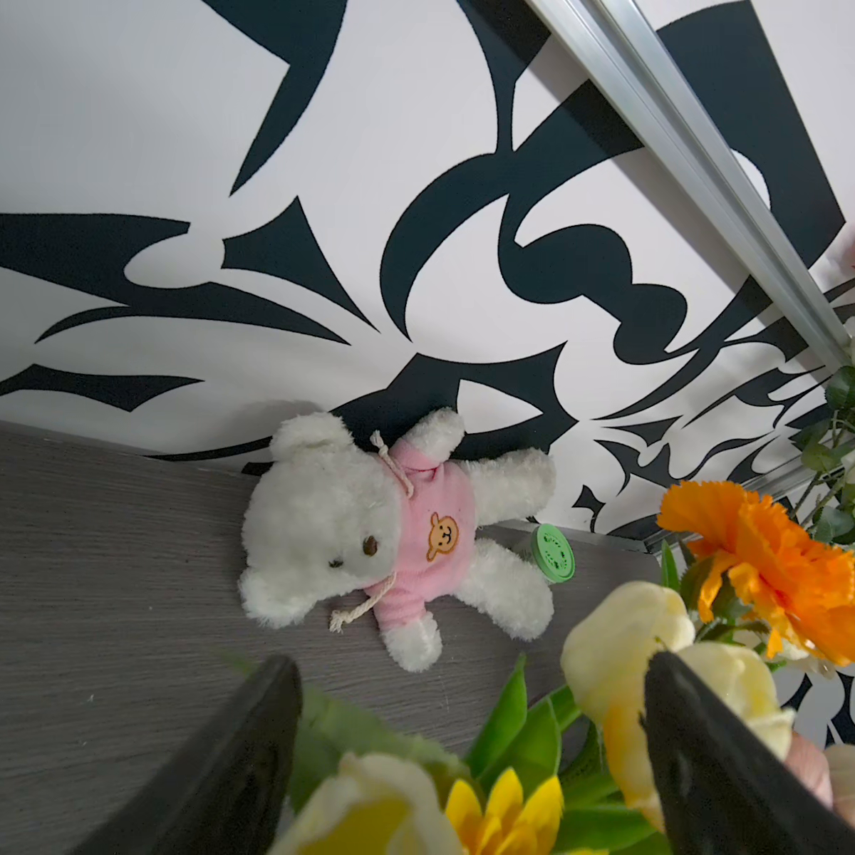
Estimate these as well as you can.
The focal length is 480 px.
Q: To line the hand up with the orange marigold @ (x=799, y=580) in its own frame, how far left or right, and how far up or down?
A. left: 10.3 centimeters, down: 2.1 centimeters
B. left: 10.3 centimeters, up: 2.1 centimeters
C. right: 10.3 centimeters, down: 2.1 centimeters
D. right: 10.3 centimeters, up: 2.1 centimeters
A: C
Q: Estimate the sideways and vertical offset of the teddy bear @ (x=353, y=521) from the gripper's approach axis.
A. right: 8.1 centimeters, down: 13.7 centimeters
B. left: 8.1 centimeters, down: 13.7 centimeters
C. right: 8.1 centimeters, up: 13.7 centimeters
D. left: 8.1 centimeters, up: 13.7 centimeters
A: B
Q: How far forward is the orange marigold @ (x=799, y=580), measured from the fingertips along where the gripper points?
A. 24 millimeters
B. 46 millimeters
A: B
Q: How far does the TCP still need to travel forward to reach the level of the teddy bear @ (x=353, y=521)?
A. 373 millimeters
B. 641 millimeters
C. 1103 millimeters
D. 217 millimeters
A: D
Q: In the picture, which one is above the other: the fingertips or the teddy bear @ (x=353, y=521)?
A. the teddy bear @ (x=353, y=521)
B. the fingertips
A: A
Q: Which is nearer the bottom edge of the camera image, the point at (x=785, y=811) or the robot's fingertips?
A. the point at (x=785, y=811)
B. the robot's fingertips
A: A
